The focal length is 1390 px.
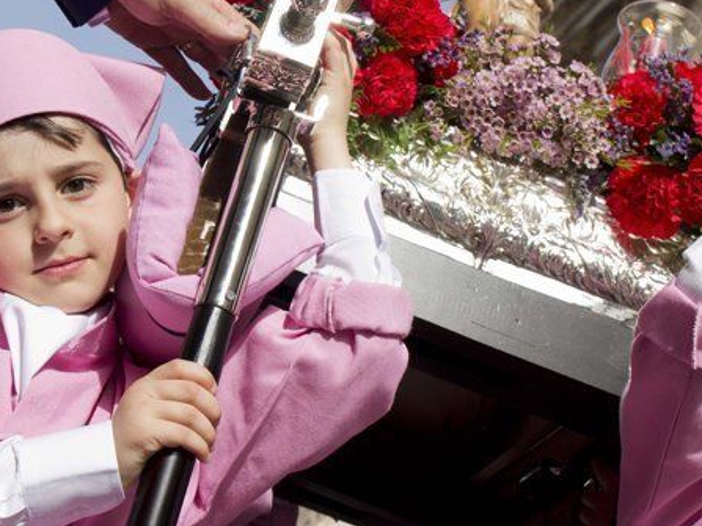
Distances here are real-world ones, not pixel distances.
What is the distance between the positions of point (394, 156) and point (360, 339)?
0.63 metres

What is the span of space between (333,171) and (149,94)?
0.35 meters

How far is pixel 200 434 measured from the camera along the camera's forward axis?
177 cm

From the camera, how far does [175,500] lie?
1.70m

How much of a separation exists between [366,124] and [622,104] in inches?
22.1

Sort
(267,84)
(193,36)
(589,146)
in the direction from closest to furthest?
(267,84), (193,36), (589,146)

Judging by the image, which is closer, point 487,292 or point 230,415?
point 230,415

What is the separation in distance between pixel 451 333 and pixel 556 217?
36 centimetres

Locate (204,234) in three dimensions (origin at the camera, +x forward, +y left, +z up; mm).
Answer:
(2067, 217, 42)

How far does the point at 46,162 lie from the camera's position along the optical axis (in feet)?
7.06

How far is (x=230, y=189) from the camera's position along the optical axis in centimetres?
203

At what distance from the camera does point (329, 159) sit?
234 centimetres

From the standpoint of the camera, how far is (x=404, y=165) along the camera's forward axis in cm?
261

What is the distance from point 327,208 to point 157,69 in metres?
0.42

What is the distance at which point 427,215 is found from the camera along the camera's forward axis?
8.42ft

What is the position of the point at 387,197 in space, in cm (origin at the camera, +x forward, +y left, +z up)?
(256, -7, 12)

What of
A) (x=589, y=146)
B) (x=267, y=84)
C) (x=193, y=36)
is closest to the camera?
(x=267, y=84)

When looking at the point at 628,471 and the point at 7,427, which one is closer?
the point at 7,427

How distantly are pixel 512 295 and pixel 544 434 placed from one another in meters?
0.61

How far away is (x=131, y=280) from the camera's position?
2094 mm

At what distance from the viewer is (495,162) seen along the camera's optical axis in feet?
8.86

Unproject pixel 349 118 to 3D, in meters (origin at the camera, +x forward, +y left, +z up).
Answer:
(2.61, 0.00, 0.27)
